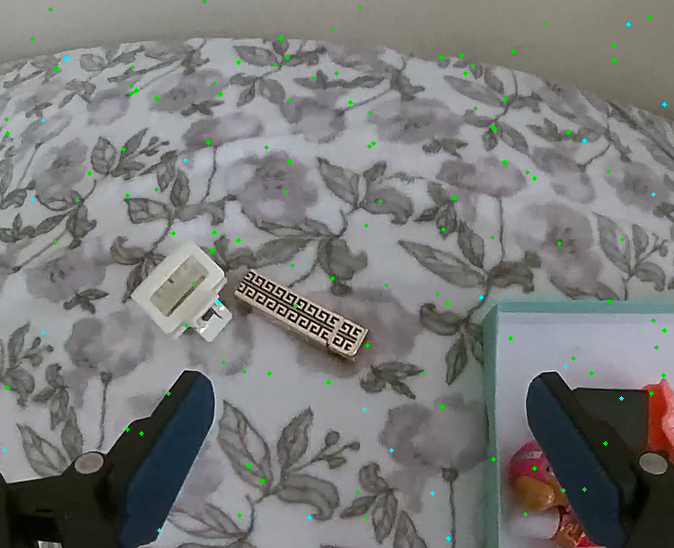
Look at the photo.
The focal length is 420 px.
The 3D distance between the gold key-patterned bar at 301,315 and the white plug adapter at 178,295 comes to 0.07 m.
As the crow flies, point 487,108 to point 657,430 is 0.29 m.
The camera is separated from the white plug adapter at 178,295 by 0.23 m.
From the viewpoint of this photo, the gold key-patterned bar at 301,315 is 0.24 m away.
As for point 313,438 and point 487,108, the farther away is point 487,108.
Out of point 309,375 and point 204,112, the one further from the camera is point 204,112.
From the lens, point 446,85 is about 0.35 m away.
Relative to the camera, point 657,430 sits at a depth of 0.19 m.
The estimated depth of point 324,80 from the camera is 0.35 m.
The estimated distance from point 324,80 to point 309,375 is 0.26 m.
